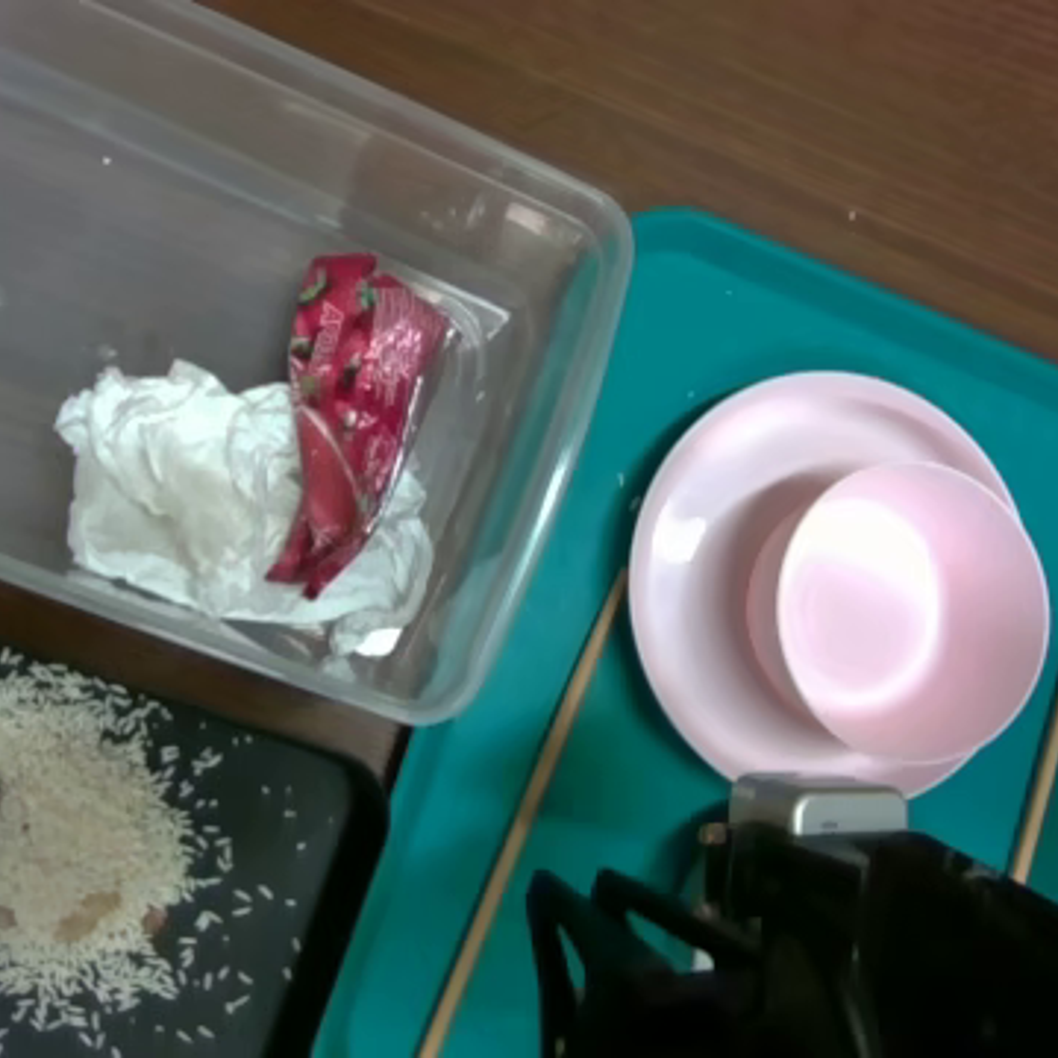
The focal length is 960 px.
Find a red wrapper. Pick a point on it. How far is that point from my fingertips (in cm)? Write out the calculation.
Where the fingertips would meet: at (401, 869), depth ≈ 9.5 cm
Red wrapper: at (365, 327), depth ≈ 36.0 cm
Ahead = object depth - fingertip depth = 36.0 - 9.5 = 26.5 cm
Right of the fingertips ≈ -1.6 cm
Down from the fingertips ≈ -11.0 cm
Distance = √(ahead² + right² + down²) = √(26.5² + (-1.6)² + (-11.0)²) = 28.7 cm
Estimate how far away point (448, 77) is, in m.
0.418
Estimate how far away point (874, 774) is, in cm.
40.4
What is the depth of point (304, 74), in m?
0.307
